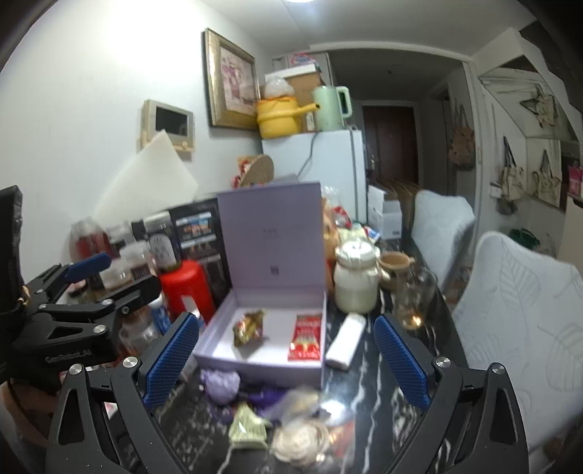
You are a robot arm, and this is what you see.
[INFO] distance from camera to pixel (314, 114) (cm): 101.1
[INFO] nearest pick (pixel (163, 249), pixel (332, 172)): pixel (163, 249)
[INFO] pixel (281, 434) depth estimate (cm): 22.3
